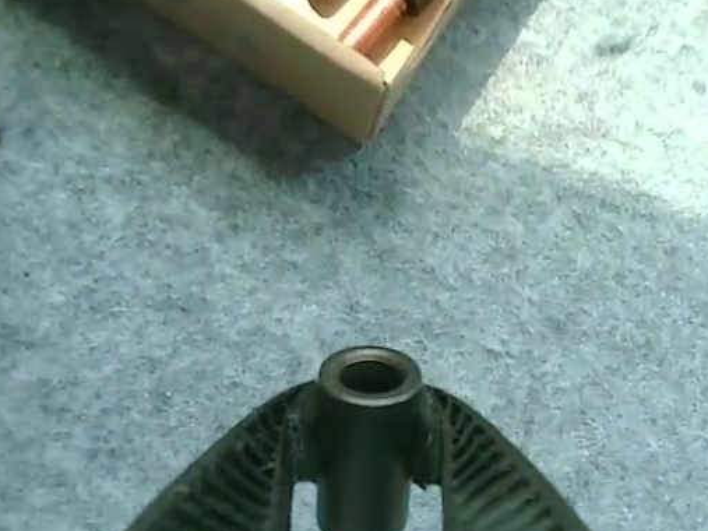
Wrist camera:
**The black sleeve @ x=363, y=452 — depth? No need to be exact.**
11 centimetres

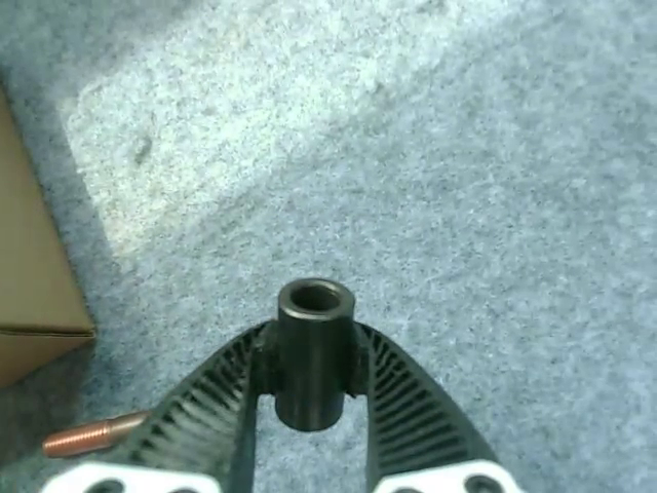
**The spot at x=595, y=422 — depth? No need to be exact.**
15 centimetres

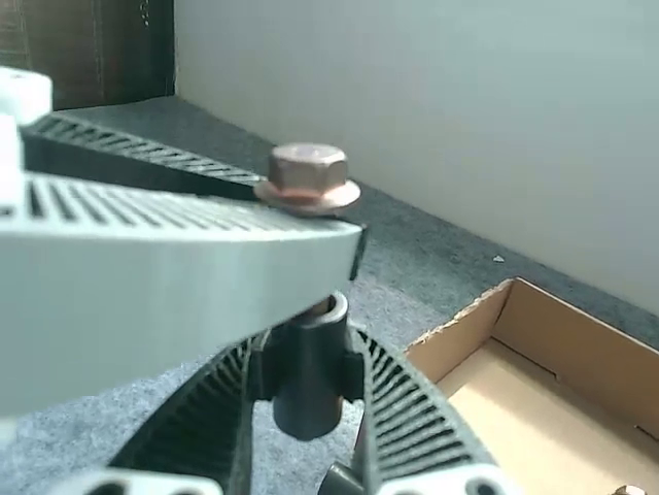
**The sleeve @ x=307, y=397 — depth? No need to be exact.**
11 centimetres

